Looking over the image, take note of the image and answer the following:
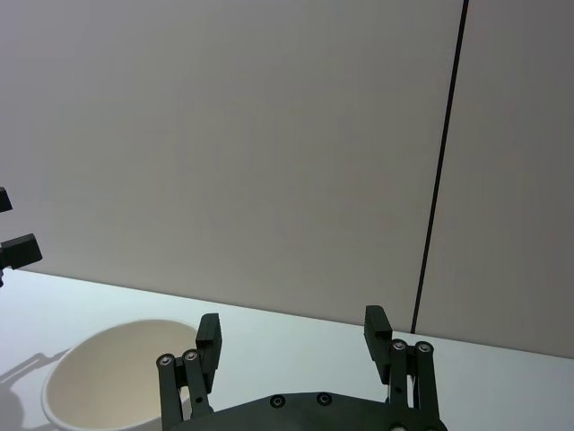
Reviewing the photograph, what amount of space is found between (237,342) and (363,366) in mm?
140

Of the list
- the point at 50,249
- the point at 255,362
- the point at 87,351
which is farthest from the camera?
the point at 50,249

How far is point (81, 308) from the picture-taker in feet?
1.48

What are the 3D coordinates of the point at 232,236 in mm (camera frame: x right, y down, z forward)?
(-63, 25, 428)

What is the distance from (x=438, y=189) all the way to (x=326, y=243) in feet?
0.42

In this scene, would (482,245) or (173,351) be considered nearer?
(173,351)

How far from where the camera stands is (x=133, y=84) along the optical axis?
1.281 feet

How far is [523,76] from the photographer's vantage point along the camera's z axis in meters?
0.30

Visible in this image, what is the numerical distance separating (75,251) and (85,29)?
29.5 cm

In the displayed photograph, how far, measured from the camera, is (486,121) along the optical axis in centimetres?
31.5

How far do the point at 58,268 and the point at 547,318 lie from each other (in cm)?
63.3

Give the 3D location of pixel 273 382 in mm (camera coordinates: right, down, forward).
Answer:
(-10, 165, 347)

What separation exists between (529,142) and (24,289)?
63.2cm

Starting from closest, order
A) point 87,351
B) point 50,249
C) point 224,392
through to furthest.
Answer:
point 87,351, point 224,392, point 50,249

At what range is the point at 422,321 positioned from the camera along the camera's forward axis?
403 mm

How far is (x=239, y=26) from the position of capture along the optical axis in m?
0.34

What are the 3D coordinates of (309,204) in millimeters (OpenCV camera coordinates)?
(28, -13, 387)

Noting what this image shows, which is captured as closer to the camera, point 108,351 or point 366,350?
point 108,351

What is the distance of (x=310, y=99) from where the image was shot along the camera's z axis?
0.35 m

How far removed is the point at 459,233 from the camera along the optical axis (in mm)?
357

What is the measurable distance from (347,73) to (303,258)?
205 millimetres

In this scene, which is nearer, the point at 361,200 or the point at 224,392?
the point at 224,392

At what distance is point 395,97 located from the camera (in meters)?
0.33
